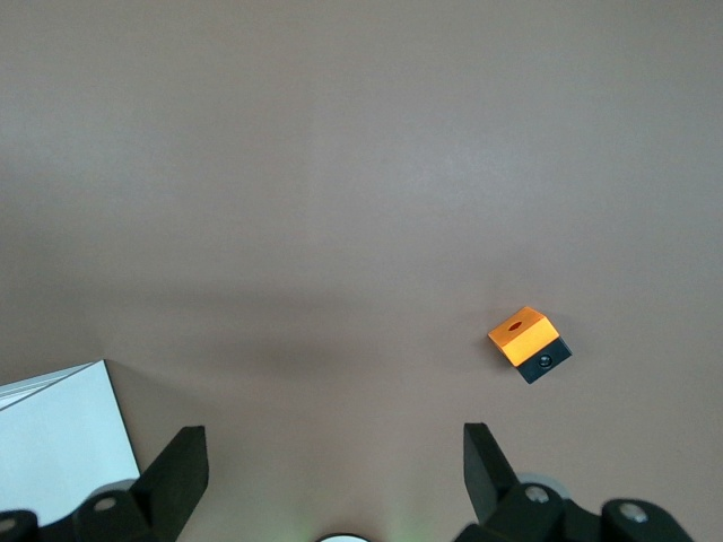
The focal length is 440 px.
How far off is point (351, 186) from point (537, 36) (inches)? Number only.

13

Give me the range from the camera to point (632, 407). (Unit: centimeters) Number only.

66

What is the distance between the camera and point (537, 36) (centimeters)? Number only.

60

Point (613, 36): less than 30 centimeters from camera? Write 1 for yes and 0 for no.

0

